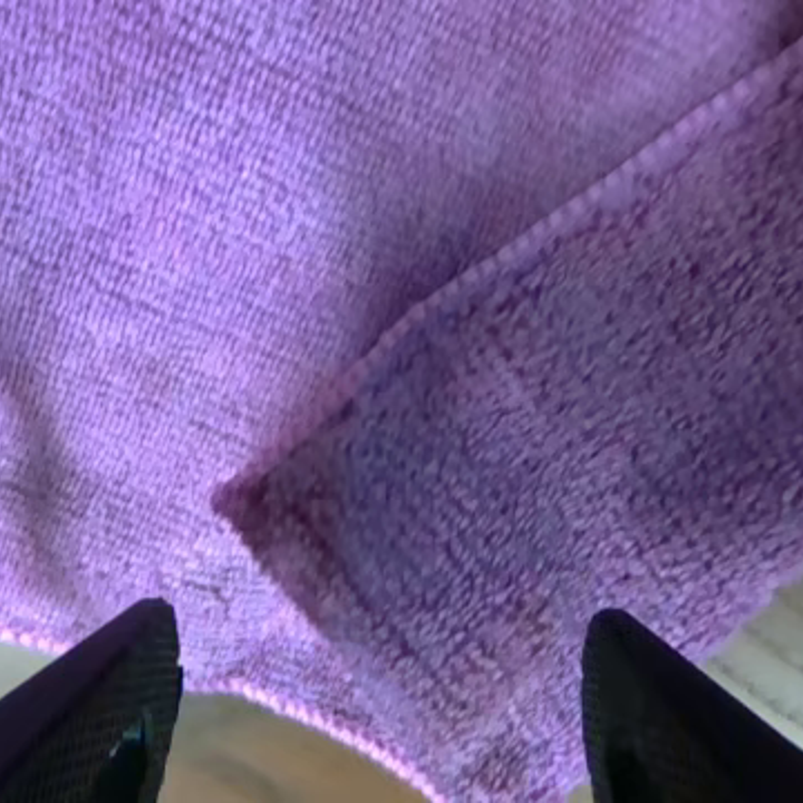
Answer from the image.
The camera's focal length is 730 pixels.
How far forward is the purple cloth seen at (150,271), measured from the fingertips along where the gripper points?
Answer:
3.1cm.
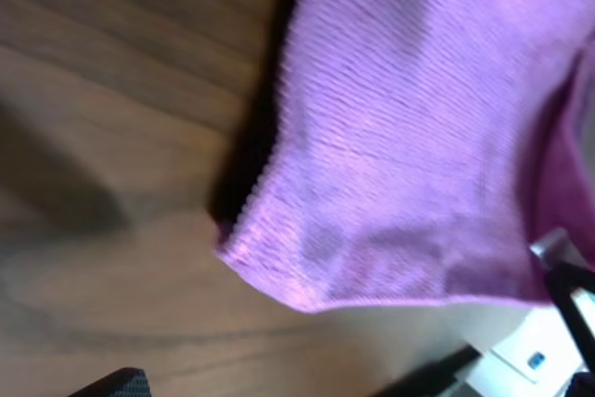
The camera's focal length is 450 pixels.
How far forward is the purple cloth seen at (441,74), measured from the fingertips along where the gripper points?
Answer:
9.5cm.
